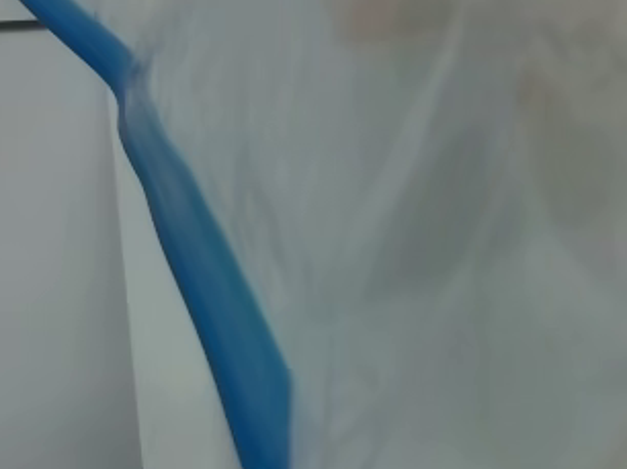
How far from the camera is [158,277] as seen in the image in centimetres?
77.0

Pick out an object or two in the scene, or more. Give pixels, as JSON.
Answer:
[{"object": "strip", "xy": [197, 293]}]

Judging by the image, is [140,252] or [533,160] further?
[140,252]

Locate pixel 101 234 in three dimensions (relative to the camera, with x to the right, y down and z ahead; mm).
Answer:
(-142, 0, 822)

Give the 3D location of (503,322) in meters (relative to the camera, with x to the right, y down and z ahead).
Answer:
(0.059, 0.028, 0.388)

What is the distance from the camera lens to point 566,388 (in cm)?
36.3

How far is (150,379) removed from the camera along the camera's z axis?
0.832 metres

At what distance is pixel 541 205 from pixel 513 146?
2.2 centimetres

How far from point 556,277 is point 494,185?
3.9cm

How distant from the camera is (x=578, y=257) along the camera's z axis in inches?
14.11

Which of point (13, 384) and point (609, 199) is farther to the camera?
point (13, 384)

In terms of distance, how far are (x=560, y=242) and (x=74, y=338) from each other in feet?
1.746

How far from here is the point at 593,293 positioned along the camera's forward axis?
1.161ft

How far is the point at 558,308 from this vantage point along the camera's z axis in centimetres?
36.6

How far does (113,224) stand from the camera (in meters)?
0.822

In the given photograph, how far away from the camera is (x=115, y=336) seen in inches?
33.36

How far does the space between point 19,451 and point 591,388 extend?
581 mm

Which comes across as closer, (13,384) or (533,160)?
(533,160)
